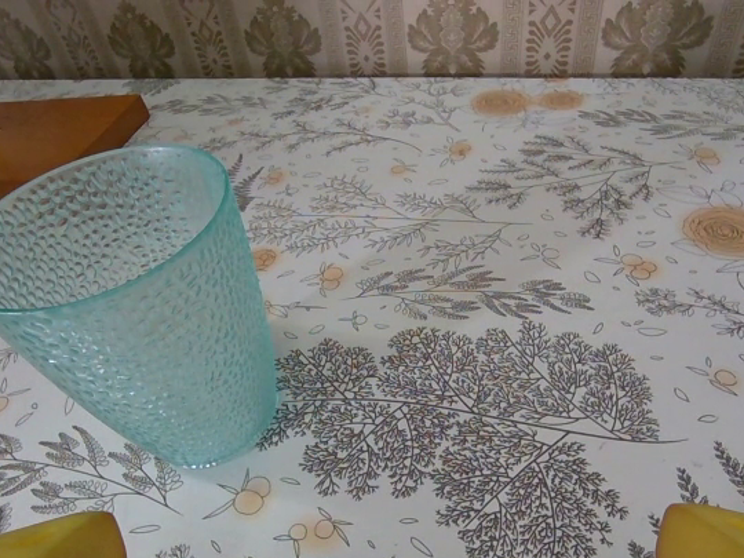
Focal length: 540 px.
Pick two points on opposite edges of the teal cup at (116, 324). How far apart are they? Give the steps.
Actual size ≈ 10.1 cm
Opposite edges: (70, 163), (155, 457)
Apparent size = sqrt((155 - 70)^2 + (457 - 163)^2) = 306 px
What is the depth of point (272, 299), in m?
0.26
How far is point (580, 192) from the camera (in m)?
0.29
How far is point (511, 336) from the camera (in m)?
0.23
